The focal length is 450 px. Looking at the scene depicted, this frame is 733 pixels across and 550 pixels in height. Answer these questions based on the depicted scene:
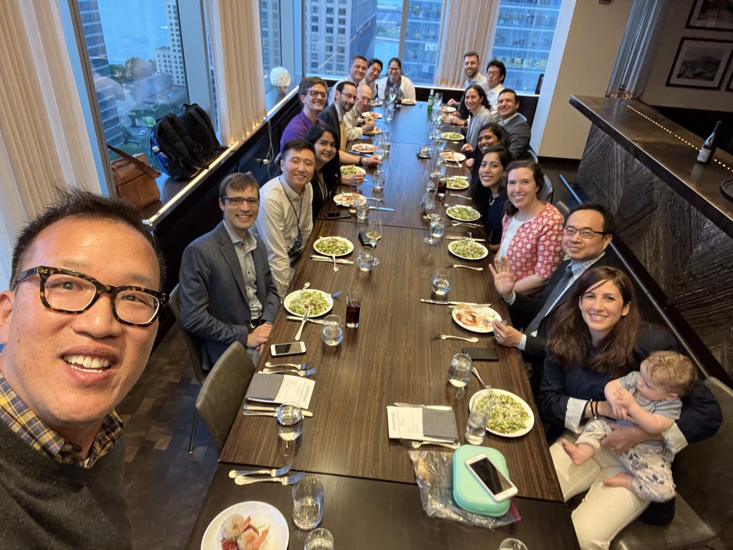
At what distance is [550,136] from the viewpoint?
6840mm

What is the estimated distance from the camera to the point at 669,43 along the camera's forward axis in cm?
611

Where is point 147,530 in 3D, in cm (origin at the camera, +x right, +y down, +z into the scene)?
(-99, 116, 204)

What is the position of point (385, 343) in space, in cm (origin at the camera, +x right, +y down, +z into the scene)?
(8, 30, 198)

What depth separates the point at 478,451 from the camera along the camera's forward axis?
1.46 m

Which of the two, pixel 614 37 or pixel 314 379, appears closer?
pixel 314 379

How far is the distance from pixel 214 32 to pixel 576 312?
3.93 metres

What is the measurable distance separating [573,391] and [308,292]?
1295 mm

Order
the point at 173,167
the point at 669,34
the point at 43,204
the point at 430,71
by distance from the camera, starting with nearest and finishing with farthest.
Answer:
the point at 43,204, the point at 173,167, the point at 669,34, the point at 430,71

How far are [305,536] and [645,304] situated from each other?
3.37 meters

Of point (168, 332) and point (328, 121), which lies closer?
point (168, 332)

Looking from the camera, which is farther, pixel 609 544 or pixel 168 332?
pixel 168 332

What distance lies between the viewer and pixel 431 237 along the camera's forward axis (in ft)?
9.50

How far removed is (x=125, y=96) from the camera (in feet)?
10.7

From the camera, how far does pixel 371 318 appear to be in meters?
2.14

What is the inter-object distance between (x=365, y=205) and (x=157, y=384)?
178 cm

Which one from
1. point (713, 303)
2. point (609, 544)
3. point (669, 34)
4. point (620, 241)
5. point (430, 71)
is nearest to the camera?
point (609, 544)

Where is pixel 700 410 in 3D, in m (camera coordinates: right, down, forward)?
(1.22, 0.50, 1.65)

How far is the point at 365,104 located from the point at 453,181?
1806mm

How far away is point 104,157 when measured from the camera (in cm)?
271

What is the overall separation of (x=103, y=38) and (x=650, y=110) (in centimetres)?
545

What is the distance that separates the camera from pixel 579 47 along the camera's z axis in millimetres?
6258

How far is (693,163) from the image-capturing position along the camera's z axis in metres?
3.56
